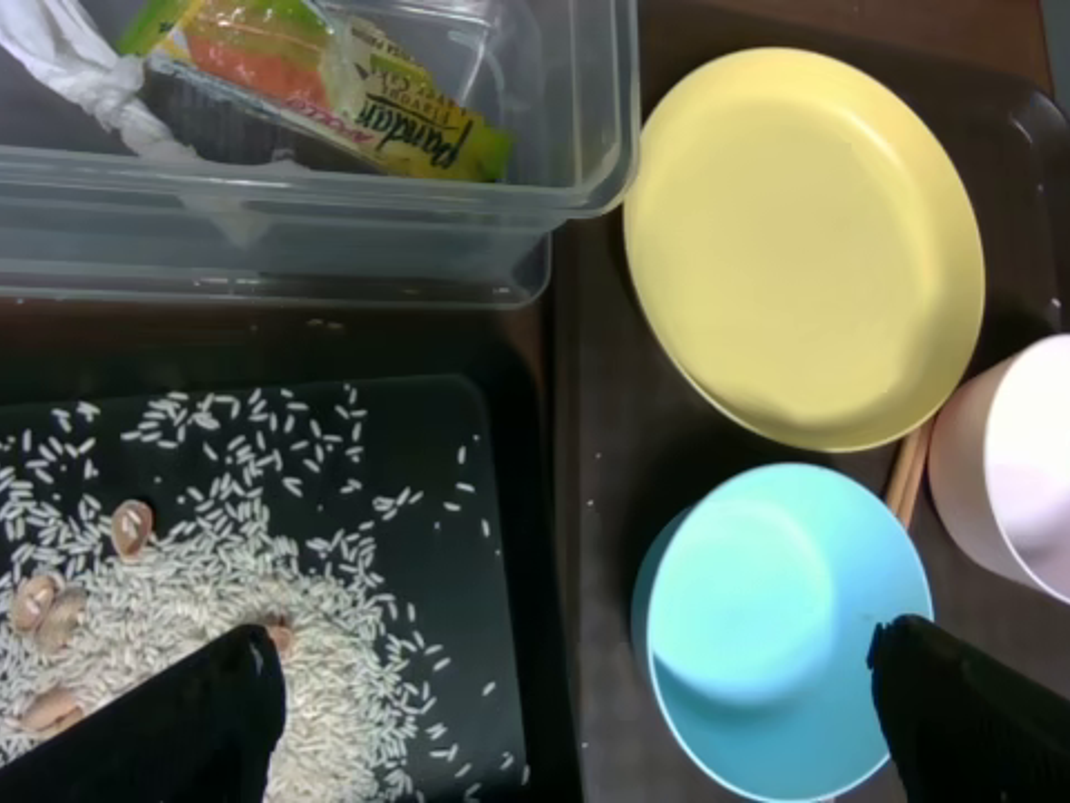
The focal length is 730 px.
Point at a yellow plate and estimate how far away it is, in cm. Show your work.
Pixel: (805, 246)
Edges: (697, 72), (911, 428)
Size in pixels = √((911 - 697)² + (428 - 72)²) = 415 px
True size ≈ 18.4 cm
Distance from the camera = focal length · true size / size in pixels = 730 · 18.4 / 415 = 32.4 cm
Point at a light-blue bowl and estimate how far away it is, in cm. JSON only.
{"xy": [781, 567], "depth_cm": 31.0}
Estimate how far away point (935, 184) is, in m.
0.35
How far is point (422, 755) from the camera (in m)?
0.26
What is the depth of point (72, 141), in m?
0.25
